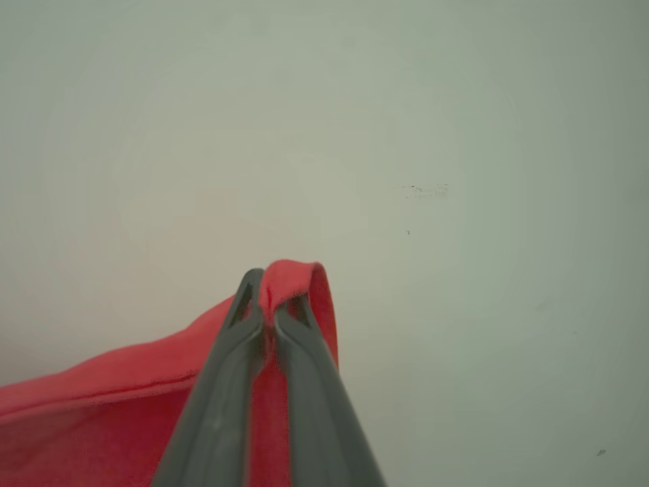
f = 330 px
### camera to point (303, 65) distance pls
19.1 cm

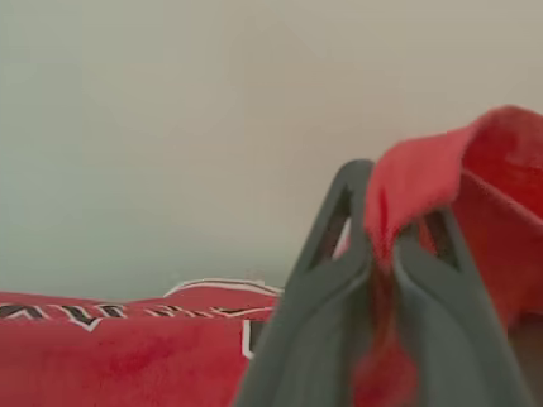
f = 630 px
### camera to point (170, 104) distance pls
47.3 cm

